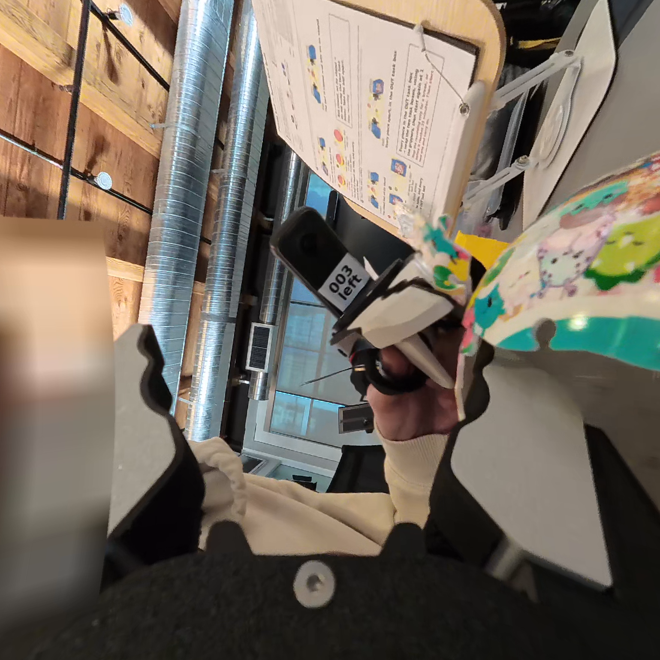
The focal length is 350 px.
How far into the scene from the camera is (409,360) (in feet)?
0.669

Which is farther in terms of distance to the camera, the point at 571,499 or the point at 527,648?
the point at 571,499

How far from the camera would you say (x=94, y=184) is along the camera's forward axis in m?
2.661

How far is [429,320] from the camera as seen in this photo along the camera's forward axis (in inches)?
5.84

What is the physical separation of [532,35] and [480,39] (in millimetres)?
1155

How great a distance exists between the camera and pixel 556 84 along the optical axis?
540mm

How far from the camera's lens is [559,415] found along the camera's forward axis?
8.3cm

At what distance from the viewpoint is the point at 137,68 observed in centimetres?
306.8

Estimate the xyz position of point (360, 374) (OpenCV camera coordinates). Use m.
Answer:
(0.127, 0.192, 1.444)

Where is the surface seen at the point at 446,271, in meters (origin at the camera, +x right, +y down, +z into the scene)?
(0.044, -0.022, 0.134)

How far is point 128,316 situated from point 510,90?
3.646m

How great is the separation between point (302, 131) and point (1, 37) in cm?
272.4

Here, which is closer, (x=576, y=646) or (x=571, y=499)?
(x=576, y=646)

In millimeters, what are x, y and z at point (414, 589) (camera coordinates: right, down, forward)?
(12, 37, 47)

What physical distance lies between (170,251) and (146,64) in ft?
5.489

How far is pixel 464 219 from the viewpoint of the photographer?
0.835m

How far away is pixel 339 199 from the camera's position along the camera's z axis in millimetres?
4172

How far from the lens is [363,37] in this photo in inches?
16.48

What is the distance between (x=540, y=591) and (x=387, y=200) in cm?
59.4
